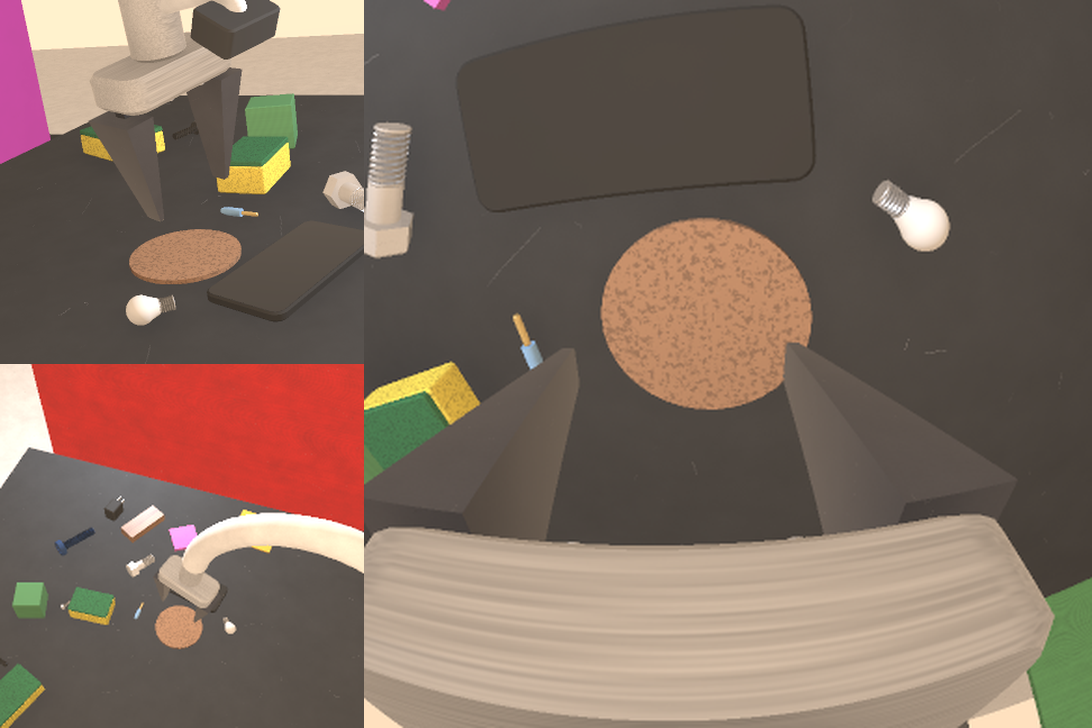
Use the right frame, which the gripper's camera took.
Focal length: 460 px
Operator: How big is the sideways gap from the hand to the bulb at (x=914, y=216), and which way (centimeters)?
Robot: To be in line with the bulb at (x=914, y=216), the fingertips should slide 9.5 cm to the right.
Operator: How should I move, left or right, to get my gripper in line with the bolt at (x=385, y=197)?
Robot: The lateral correction needed for the bolt at (x=385, y=197) is to the left.
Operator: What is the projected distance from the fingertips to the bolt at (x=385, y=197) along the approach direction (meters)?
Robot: The forward distance from the fingertips along the approach axis to the bolt at (x=385, y=197) is 0.049 m.
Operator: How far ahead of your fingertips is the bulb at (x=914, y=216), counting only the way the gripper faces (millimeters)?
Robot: Counting only the direction the gripper points, the bulb at (x=914, y=216) is ahead of the jaw tips by 25 mm.
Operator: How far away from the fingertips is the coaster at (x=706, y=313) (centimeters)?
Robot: The distance separating the coaster at (x=706, y=313) from the fingertips is 5.5 cm.
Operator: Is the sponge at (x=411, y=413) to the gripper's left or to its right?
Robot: To grasp the sponge at (x=411, y=413), the jaws have to slide left.
